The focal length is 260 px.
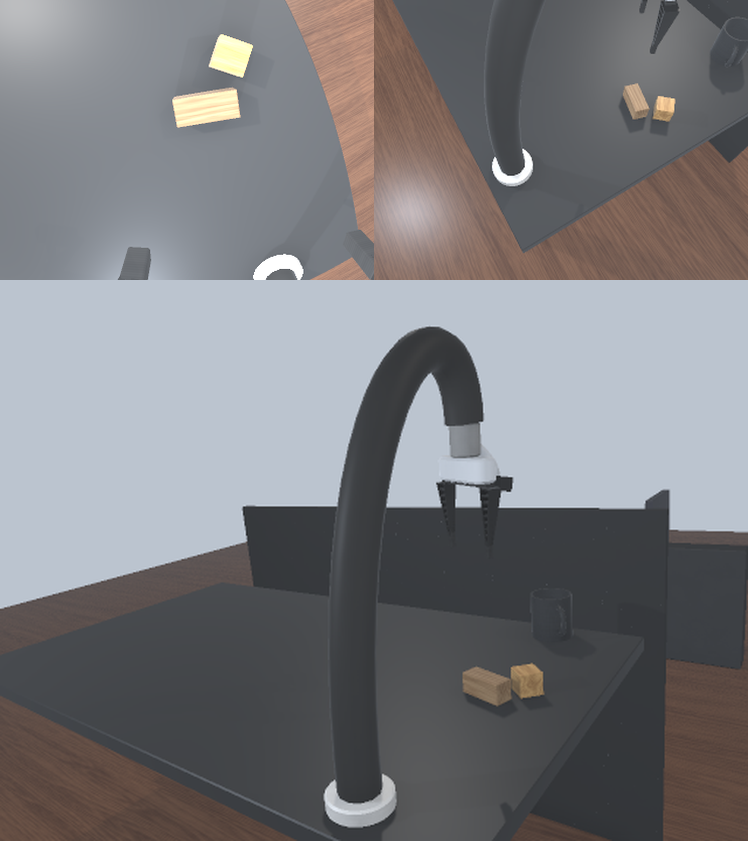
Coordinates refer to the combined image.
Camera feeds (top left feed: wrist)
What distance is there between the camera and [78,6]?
307mm

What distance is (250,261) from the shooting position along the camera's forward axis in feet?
1.351

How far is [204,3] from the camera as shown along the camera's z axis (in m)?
0.304

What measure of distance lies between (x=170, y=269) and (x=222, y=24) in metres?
0.401

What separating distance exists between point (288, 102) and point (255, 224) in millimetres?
196

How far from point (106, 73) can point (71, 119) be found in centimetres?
8.7

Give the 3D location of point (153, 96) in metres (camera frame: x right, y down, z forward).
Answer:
(-0.044, -0.058, 0.340)

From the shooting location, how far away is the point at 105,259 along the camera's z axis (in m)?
0.420

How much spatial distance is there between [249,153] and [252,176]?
0.037 m

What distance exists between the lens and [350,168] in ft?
3.322

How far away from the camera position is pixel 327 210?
1.255ft

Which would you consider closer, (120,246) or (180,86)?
(180,86)

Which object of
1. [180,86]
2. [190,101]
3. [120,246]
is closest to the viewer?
[190,101]

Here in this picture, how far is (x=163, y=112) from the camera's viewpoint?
13.59 inches

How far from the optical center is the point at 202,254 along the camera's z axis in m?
0.409

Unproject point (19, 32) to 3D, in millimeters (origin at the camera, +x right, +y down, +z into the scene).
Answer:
(-259, -160, 317)

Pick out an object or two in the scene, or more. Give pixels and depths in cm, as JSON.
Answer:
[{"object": "cube", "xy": [231, 55], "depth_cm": 28.4}, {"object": "block", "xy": [206, 106], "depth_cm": 30.4}]
